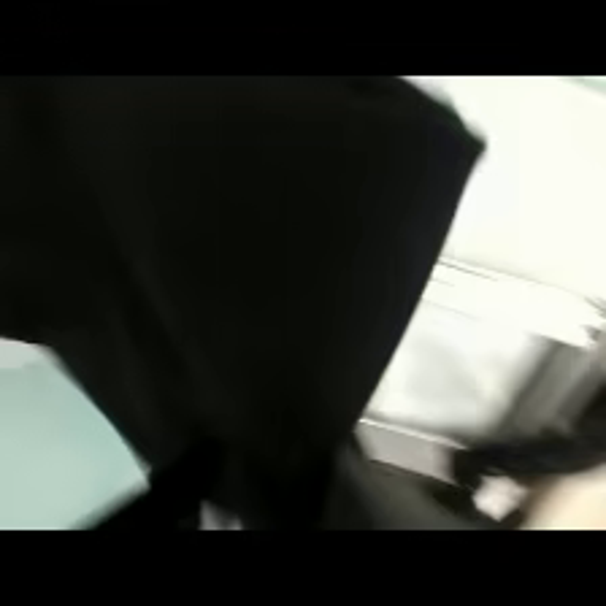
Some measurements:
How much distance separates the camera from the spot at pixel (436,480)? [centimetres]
42.6 cm
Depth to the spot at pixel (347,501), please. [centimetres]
15.7 cm
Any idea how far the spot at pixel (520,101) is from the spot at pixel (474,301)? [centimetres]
11.2 cm
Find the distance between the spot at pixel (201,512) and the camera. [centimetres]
16.5 cm
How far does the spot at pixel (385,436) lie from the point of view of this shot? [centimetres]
41.2 cm
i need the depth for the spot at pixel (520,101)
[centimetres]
32.0 cm
